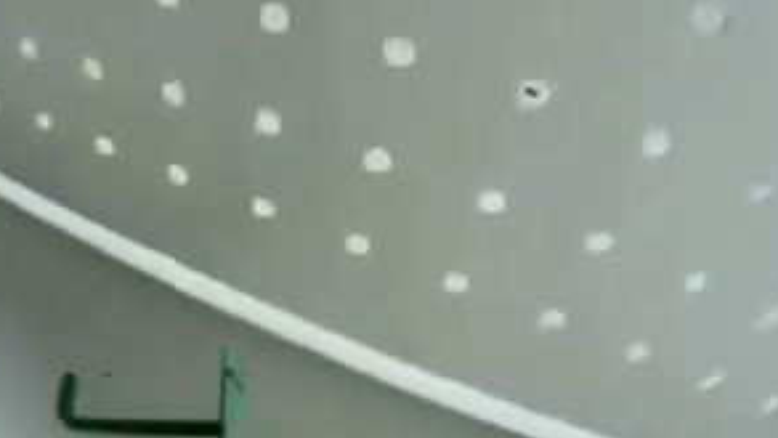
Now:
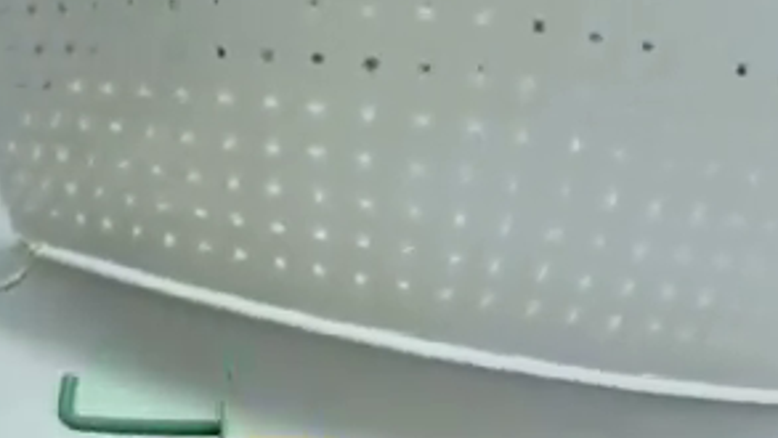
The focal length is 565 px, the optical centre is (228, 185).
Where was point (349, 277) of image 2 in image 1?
[608, 343]
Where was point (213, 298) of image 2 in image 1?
[257, 315]
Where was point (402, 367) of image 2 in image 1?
out of view
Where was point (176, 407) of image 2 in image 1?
out of view
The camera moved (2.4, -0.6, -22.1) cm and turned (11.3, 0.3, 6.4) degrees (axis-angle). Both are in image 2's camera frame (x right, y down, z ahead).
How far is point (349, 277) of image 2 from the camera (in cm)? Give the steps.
In image 1: (608, 343)
Lens distortion: too large to triangulate
Depth ~ 32.2 cm
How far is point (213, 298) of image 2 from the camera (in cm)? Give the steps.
In image 1: (257, 315)
Lens distortion: small
With the camera's turn undone = (257, 315) rotated by (-11.3, -0.3, -6.4) degrees = (278, 435)
Disparity in y = 435 - 298 = 137 px
Pixels from centre = 435 - 185 = 250 px
Depth = (focal length * move down - pixels from centre * move ahead) / disparity = (565 * (-0.6) - 250 * (-22.1)) / 137 = (-339 - (-5525)) / 137 = 5186 / 137 = 37.9 cm
